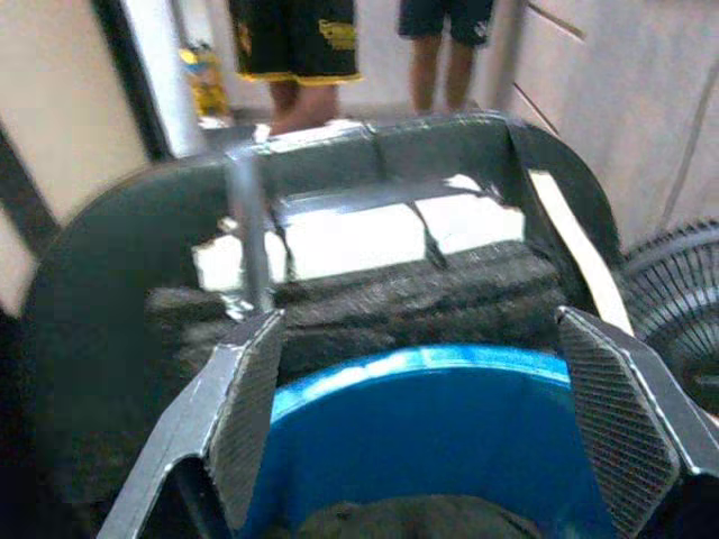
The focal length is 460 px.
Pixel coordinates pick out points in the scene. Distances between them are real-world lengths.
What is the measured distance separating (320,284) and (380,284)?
1.34 inches

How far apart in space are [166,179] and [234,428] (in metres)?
0.242

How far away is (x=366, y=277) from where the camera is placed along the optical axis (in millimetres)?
264

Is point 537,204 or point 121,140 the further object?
point 121,140

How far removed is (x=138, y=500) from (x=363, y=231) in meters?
0.221

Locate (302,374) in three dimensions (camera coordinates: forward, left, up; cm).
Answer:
(25.2, 3.3, -5.8)

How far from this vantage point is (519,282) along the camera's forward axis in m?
0.270

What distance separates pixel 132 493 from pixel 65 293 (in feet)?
0.840

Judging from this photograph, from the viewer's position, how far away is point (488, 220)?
29.1 centimetres

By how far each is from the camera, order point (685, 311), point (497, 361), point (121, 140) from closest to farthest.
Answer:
point (497, 361)
point (685, 311)
point (121, 140)

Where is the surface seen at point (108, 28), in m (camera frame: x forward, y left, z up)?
(0.828, 0.470, 0.448)

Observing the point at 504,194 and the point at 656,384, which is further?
the point at 504,194

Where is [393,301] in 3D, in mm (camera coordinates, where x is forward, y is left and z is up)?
(259, -18, -18)

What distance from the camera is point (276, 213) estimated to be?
279 millimetres

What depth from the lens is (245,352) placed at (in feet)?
0.281

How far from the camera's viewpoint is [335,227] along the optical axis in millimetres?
273

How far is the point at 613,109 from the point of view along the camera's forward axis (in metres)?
1.017

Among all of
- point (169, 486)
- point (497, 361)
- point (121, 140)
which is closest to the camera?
point (169, 486)

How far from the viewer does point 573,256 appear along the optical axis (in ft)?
0.888

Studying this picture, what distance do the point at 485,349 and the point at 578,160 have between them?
0.597 feet

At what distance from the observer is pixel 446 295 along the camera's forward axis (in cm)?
26.5

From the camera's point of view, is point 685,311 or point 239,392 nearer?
point 239,392

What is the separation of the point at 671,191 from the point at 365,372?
2.721 ft
